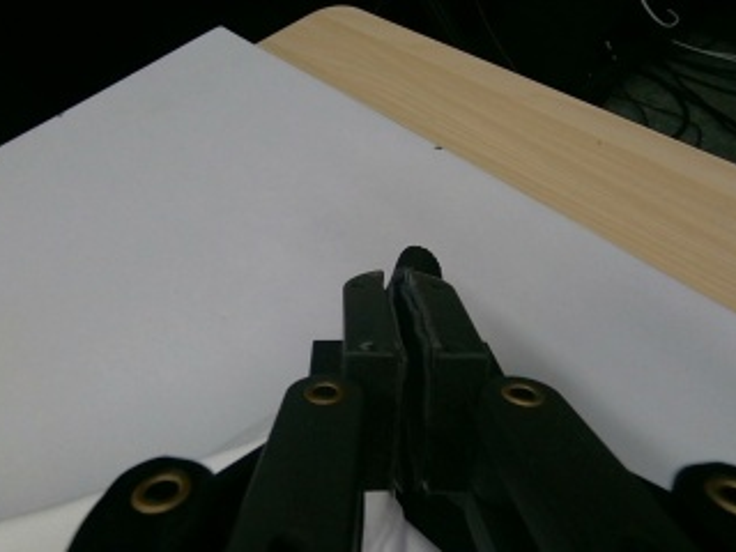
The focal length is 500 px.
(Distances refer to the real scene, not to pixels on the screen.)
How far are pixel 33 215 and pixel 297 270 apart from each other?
0.152 meters

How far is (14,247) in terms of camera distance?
23.7cm

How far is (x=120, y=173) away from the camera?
261 mm

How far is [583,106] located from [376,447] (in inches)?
10.52

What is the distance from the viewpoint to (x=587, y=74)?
1.195 metres

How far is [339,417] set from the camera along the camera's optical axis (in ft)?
0.213

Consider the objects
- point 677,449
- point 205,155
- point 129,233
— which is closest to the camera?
point 677,449

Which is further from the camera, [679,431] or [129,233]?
[129,233]

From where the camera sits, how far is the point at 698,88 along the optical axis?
1.266m

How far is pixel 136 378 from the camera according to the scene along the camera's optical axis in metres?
0.184

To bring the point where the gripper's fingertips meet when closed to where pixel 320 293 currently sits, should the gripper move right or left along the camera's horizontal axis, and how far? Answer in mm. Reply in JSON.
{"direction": "left", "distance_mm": 22}

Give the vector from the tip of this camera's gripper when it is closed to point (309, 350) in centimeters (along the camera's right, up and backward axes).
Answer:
(-2.5, -2.1, -6.9)

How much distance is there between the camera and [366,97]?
311mm

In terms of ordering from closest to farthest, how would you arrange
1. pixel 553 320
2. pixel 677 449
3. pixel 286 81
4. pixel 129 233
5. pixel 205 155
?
pixel 677 449
pixel 553 320
pixel 129 233
pixel 205 155
pixel 286 81

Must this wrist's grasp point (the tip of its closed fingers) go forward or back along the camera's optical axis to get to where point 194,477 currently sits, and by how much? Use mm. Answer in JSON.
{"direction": "back", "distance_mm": 55}

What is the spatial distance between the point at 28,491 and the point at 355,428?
15.8cm

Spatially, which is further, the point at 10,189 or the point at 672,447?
the point at 10,189

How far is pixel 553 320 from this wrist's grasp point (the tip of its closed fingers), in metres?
0.093

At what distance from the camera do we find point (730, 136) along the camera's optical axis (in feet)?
3.810

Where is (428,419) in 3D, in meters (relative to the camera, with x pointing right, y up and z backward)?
(0.009, -0.022, -0.076)

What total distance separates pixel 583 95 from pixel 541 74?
114mm

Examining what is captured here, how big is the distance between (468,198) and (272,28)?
11.60 inches

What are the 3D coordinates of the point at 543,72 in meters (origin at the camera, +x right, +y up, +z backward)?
(0.416, 0.483, -1.201)

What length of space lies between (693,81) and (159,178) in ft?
4.733

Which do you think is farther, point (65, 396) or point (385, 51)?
point (385, 51)

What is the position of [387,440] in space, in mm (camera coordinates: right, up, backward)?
(3, -25, -77)

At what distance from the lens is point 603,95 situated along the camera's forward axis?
1.266 m
